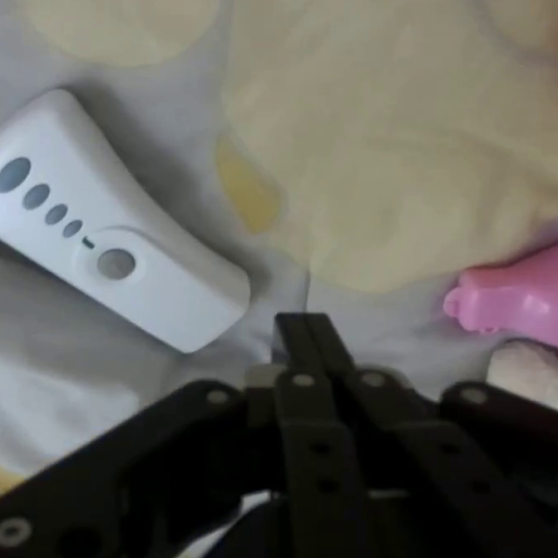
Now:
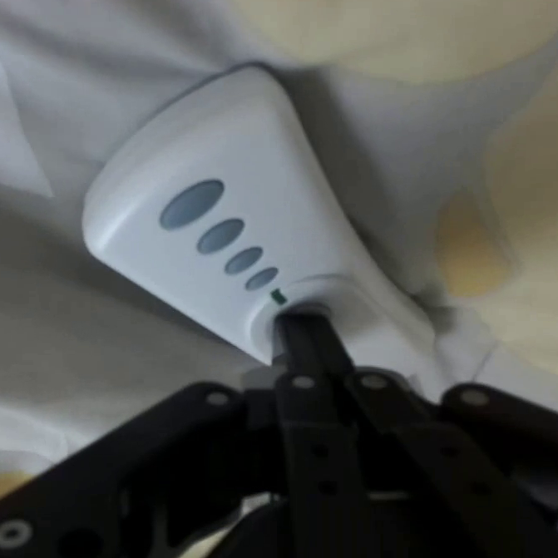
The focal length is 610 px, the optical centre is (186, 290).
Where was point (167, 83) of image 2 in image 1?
[7, 88]
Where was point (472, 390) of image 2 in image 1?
on the gripper
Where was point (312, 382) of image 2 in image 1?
on the gripper
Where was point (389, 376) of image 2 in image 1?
on the gripper
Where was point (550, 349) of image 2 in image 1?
[334, 271]
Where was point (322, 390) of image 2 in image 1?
on the gripper
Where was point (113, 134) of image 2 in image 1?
out of view
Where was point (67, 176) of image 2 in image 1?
out of view
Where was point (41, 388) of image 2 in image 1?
out of view
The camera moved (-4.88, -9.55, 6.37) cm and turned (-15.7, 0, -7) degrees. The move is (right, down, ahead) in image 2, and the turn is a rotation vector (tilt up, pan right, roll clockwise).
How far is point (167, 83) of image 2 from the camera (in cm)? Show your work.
Match in image 1: (7, 88)
Lens distortion: small
Corrected for the turn = (7, 88) rotated by (15.7, 0, 7) degrees = (21, -147)
Parallax in y = -147 - 83 = -230 px
Pixels from centre = -147 - 290 = -437 px
Depth = (focal length * move down - pixels from centre * move ahead) / parallax = (610 * (-9.55) - (-437) * 6.37) / (-230) = (-5825.5 - (-2783.69)) / (-230) = -3041.81 / (-230) = 13.2 cm
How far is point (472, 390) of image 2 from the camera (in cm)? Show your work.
Match in image 1: it moves with the camera, so can't triangulate
Depth ≈ 12.1 cm
